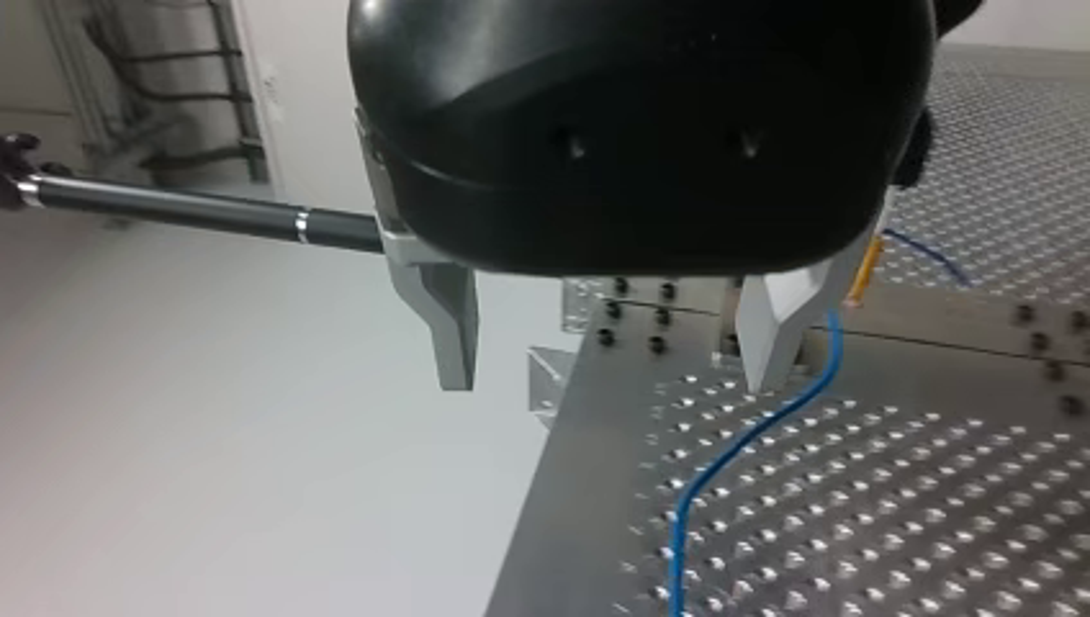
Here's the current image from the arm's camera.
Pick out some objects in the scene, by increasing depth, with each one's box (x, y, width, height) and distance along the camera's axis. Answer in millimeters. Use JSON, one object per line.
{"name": "metal bracket", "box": [527, 347, 49, 82], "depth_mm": 451}
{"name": "black metal pole", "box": [18, 175, 365, 80], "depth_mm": 641}

